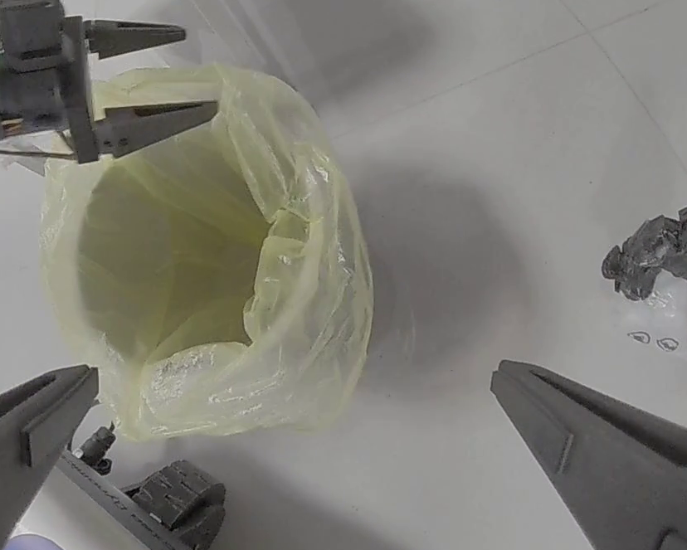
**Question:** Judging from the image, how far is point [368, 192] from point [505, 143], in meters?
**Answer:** 0.182m

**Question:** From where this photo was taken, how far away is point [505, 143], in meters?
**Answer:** 0.504m

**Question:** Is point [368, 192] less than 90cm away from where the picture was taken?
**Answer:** yes

